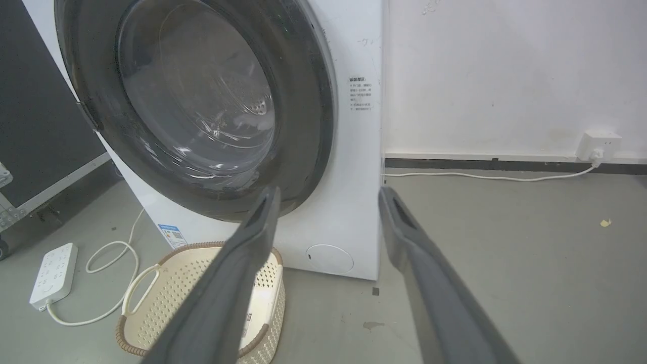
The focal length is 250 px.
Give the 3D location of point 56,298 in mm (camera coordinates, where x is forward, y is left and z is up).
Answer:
(676, 773, -345)

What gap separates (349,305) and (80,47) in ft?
2.387

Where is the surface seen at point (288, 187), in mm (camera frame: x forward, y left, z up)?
(414, 54, -12)

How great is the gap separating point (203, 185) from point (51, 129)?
90.8 cm

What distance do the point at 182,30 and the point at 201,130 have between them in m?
0.189

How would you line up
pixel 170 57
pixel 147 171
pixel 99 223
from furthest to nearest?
1. pixel 99 223
2. pixel 147 171
3. pixel 170 57

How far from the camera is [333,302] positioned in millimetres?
596

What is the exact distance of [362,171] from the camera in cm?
41.6

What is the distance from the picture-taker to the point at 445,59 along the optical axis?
74.7 centimetres

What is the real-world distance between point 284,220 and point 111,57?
0.430 metres

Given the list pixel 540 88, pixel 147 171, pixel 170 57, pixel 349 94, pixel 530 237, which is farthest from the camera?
pixel 540 88

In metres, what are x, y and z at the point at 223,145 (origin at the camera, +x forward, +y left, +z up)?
(0.509, 0.201, 0.070)

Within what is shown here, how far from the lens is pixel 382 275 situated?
0.637 metres

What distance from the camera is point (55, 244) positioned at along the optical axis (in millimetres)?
897

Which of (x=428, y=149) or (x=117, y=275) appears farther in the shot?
(x=428, y=149)

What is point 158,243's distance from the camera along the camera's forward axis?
0.830 meters

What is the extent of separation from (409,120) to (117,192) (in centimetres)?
134.2

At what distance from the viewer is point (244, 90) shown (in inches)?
16.68

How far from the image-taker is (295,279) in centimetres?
65.5

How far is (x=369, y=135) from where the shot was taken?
37.4cm

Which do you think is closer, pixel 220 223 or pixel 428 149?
pixel 220 223

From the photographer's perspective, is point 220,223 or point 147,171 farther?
point 220,223

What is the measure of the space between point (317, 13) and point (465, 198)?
757 mm
